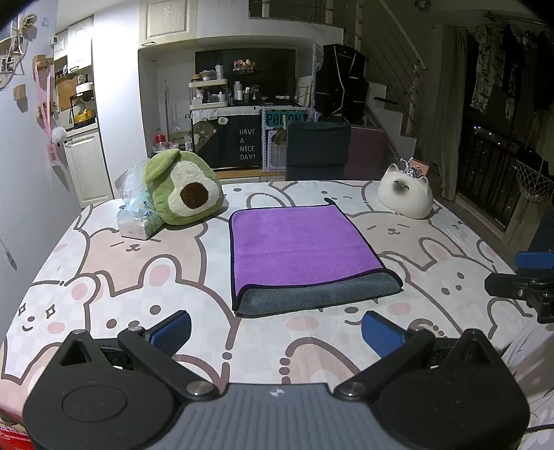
range to the surface at 460,176 (meters) = 2.508
more remote of the surface at 474,311 and the surface at 495,212 = surface at 495,212
the table near 104,277 z distance from camera (meters) = 0.443
more distant: the surface at 306,171 or the towel near 305,249 = surface at 306,171
